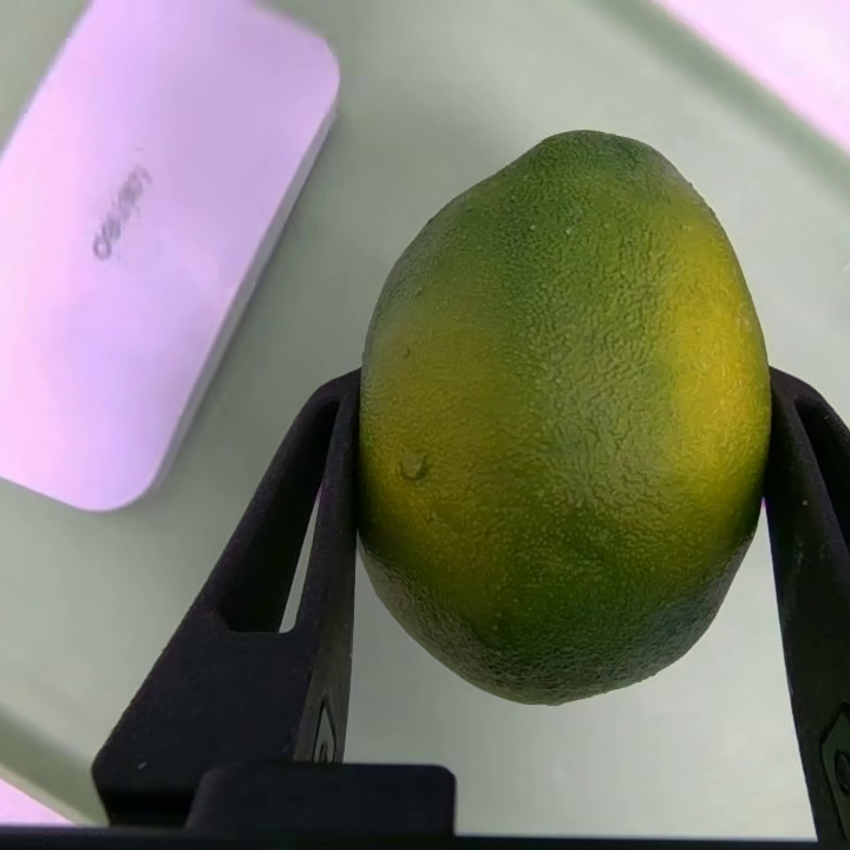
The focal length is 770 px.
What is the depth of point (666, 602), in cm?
10.1
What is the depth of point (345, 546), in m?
0.101
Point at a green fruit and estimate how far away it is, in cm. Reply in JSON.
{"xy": [568, 376], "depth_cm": 9.4}
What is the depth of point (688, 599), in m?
0.103
